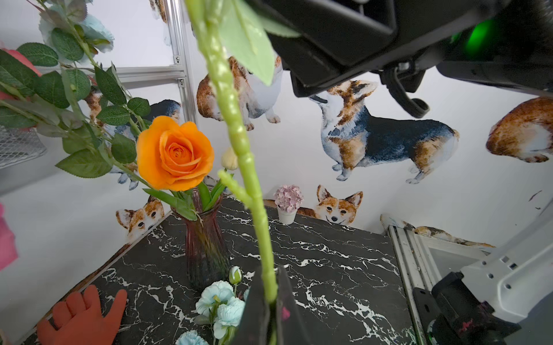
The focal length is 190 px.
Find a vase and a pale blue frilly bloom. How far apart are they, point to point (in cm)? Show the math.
Vase: pixel (206, 250), depth ≈ 39.2 cm
Pale blue frilly bloom: pixel (219, 290), depth ≈ 38.1 cm
Gap in the image plane ≈ 7.5 cm
Depth gap = 39.2 - 38.1 = 1.1 cm
Total distance = √(gap in the image plane² + depth gap²) = √(7.5² + 1.1²) = 7.6 cm
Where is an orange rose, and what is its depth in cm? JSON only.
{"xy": [175, 157], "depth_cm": 19.5}
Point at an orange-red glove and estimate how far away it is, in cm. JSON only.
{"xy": [83, 327], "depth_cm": 35.5}
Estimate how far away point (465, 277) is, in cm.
30.7
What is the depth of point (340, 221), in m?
0.69
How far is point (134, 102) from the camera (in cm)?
29.8
